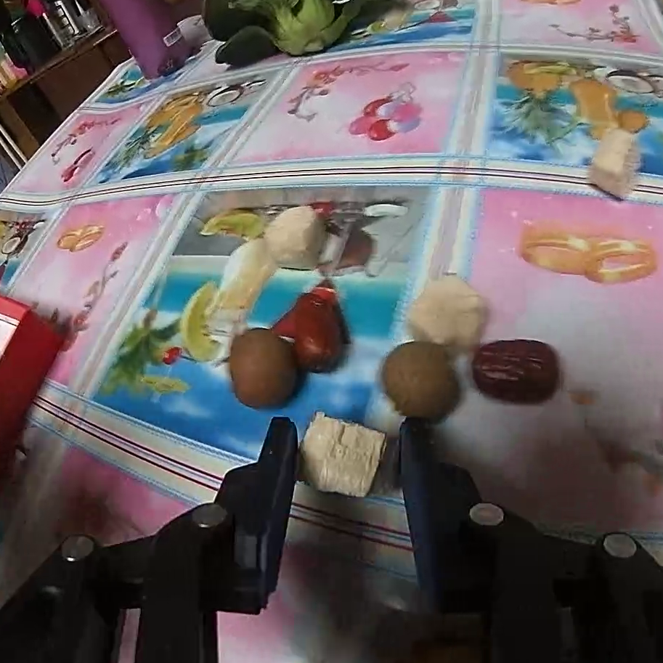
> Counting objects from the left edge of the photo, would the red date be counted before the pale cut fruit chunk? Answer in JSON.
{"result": "no"}
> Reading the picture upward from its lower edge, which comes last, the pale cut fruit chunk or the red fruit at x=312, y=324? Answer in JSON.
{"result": "the red fruit"}
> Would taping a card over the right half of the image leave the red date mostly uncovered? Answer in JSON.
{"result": "no"}
